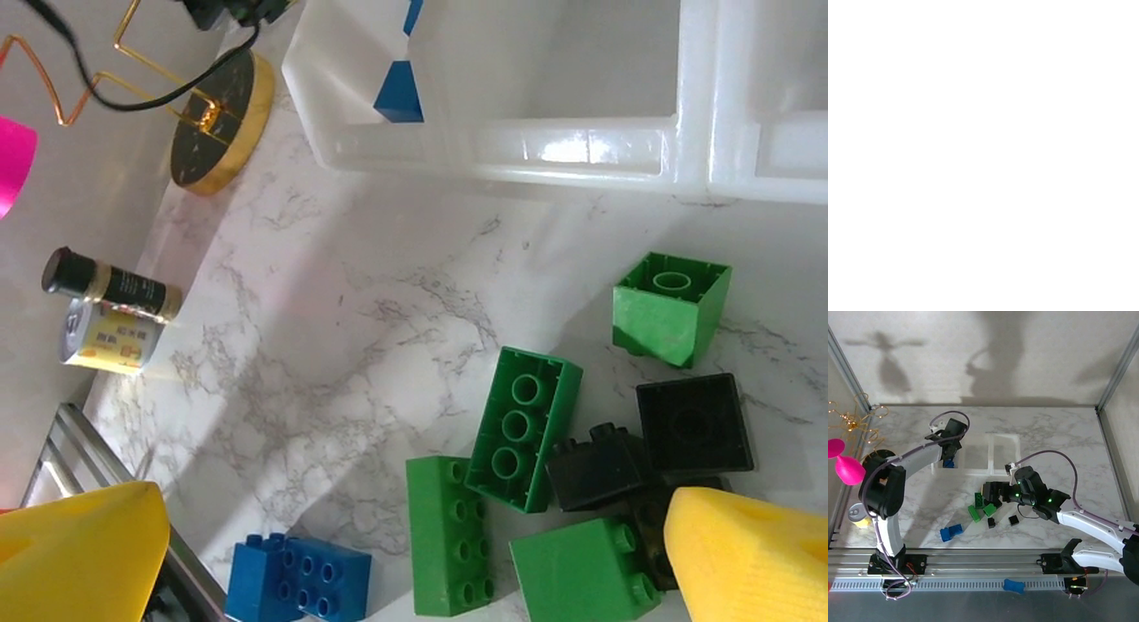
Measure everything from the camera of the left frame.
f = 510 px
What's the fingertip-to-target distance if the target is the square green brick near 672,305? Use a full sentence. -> The square green brick near 672,305 lies roughly 5.2 in from the fingertips.
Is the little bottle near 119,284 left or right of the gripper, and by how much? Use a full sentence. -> The left-right offset of the little bottle near 119,284 with respect to the end effector is 10.4 in left.
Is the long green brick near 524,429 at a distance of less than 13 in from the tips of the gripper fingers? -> Yes.
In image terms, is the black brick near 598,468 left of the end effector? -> No.
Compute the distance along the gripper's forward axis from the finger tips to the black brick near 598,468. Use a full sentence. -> The black brick near 598,468 lies ahead of the gripper tips, along the gripper axis, by 2.8 in.
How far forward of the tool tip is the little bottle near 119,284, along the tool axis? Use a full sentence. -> The forward distance from the fingertips along the approach axis to the little bottle near 119,284 is 13.6 in.
